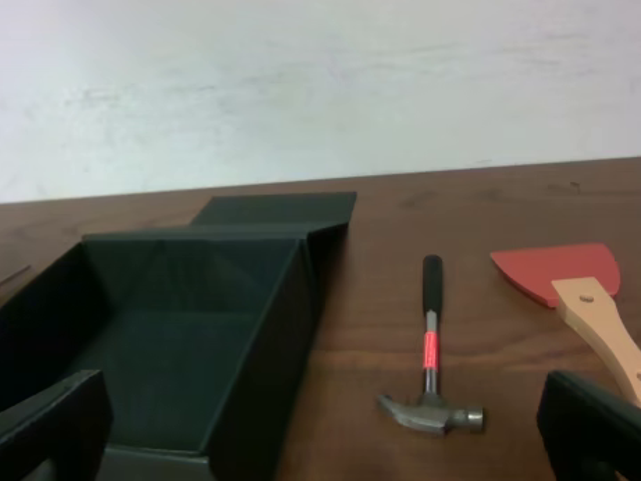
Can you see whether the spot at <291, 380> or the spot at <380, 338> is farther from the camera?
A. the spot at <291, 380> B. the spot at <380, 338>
B

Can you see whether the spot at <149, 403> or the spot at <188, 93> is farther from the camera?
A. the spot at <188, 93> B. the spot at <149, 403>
A

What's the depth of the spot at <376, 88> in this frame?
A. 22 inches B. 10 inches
A

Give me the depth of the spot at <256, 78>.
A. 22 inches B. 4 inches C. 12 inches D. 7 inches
A

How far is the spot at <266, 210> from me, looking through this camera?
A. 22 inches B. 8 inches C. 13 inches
A

